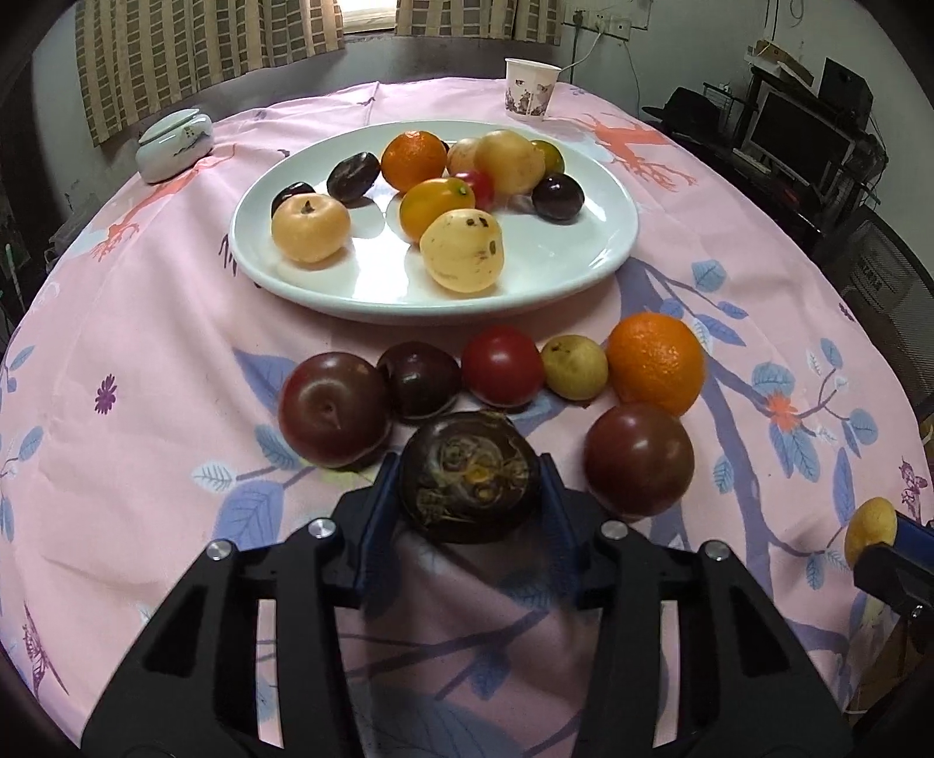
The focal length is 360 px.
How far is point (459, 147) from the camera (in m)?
0.220
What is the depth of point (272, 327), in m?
0.160
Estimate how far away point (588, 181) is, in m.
0.228
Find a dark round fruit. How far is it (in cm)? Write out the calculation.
Location: (468, 480)
Edge pixels: (400, 477), (539, 477)
Size in pixels = 539 - 400 = 139 px
Physical size ≈ 4.2 cm
Distance = focal length * physical size / size in pixels = 360 * 4.2 / 139 = 10.9 cm
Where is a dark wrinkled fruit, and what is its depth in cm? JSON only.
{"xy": [355, 175], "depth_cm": 20.1}
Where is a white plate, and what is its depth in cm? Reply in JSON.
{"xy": [377, 280], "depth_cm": 17.6}
